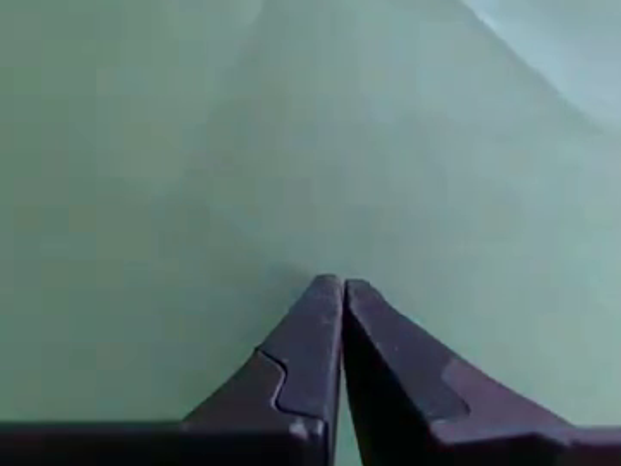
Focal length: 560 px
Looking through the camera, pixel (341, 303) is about 96 mm away.
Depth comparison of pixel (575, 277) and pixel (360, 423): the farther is pixel (575, 277).
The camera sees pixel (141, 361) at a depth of 99 mm.
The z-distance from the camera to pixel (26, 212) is 98 mm.
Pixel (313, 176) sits 104 mm from the camera.
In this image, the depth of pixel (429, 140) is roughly 107 mm.
